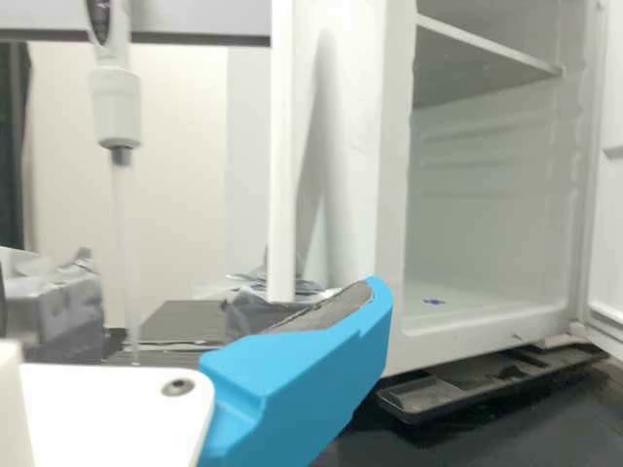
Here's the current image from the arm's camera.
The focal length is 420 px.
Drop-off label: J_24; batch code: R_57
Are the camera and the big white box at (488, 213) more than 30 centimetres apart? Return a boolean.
true
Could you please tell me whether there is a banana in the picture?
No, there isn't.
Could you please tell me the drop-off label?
J_24
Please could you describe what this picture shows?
A blue gripper finger is in front of an open, mostly empty white fridge-like cabinet, with a dark tray below it and plastic-covered items to the left.
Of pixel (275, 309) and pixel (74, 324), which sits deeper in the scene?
pixel (74, 324)
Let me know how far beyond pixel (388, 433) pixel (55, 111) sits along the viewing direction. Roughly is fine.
69 centimetres
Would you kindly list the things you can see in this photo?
A blue gripper finger with a dark pad, an open white cabinet with a shelf, a black tray, a pipette-like white device and some grey plastic-wrapped items are in view.
